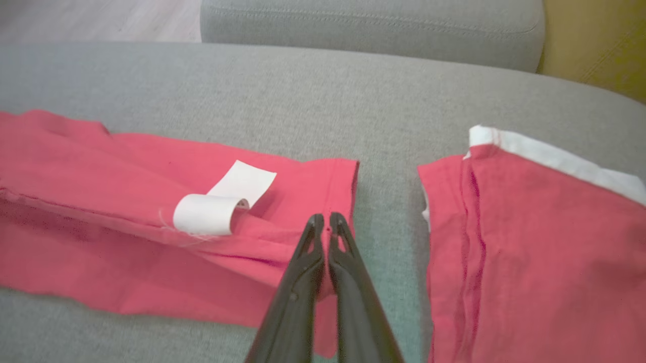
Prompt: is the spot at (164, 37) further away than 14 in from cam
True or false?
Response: true

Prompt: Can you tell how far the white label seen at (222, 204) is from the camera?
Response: about 5.0 in

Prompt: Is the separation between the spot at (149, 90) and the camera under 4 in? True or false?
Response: false

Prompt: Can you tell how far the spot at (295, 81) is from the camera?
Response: about 9.5 in

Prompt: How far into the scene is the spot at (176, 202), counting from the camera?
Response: about 5.2 in

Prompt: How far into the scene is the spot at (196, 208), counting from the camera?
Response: about 4.9 in

